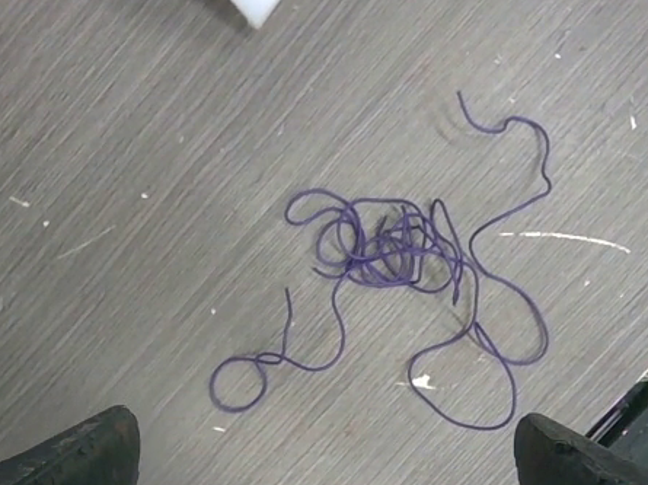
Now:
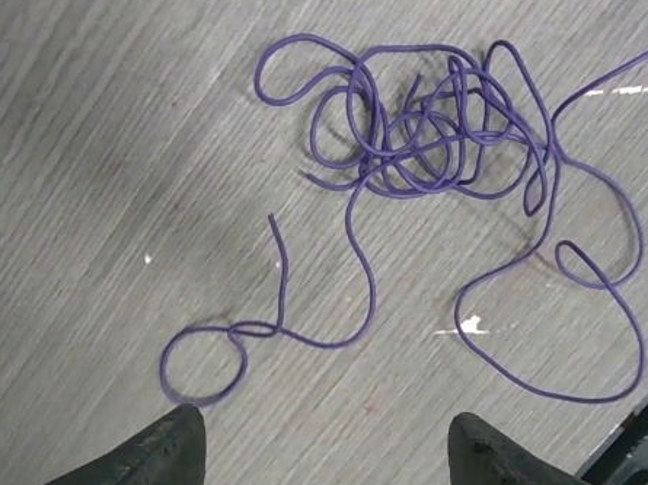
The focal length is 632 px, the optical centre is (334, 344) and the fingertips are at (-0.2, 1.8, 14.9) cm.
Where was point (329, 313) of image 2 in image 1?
[325, 359]
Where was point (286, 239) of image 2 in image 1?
[299, 307]
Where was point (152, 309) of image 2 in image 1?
[211, 343]
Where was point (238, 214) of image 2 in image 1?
[271, 289]
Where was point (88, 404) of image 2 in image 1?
[163, 400]
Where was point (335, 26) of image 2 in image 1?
[338, 186]
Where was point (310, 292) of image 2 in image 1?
[312, 344]
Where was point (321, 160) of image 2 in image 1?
[324, 261]
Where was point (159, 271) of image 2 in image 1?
[219, 319]
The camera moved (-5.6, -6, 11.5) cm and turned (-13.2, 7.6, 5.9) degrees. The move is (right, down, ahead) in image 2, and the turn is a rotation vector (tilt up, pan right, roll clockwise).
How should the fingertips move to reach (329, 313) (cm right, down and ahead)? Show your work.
Same point in image 1: (325, 359)
Lens distortion: small
Corrected for the turn = (325, 359) rotated by (13.2, -7.6, -5.9) degrees = (233, 216)
Disparity in y = 216 − 313 = -97 px
Pixels from centre = 216 − 344 = -128 px
Depth = (focal length × move down − pixels from centre × move ahead) / disparity = (632 × (-6) − (-128) × 11.5) / (-97) = (-3792 − (-1472)) / (-97) = -2320 / (-97) = 23.9 cm
Right of the camera = (x − centre x) × depth / focal length = (329 − 334) × 23.9 / 632 = -0.2 cm
Down from the camera = (y − centre y) × depth / focal length = (313 − 344) × 23.9 / 632 = -1.2 cm
From the fingertips = (right, down, depth) − fingertips = (-0.2, -1.2, 23.9) − (-0.2, 1.8, 14.9) = (0.0, -3.0, 9.0) cm
Between the fingers? no
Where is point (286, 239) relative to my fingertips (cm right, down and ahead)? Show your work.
Same point in image 1: (299, 307)
Lens distortion: small
Corrected for the turn = (299, 307) rotated by (13.2, -7.6, -5.9) degrees = (199, 163)
Disparity in x = 199 − 286 = -87 px
Pixels from centre = 199 − 334 = -135 px
Depth = (focal length × move right − pixels from centre × move ahead) / disparity = (632 × (-5.6) − (-135) × 11.5) / (-87) = (-3539.2 − (-1552.5)) / (-87) = -1986.7 / (-87) = 22.8 cm
Right of the camera = (x − centre x) × depth / focal length = (286 − 334) × 22.8 / 632 = -1.7 cm
Down from the camera = (y − centre y) × depth / focal length = (239 − 344) × 22.8 / 632 = -3.8 cm
From the fingertips = (right, down, depth) − fingertips = (-1.7, -3.8, 22.8) − (-0.2, 1.8, 14.9) = (-1.5, -5.6, 7.9) cm
Between the fingers? no
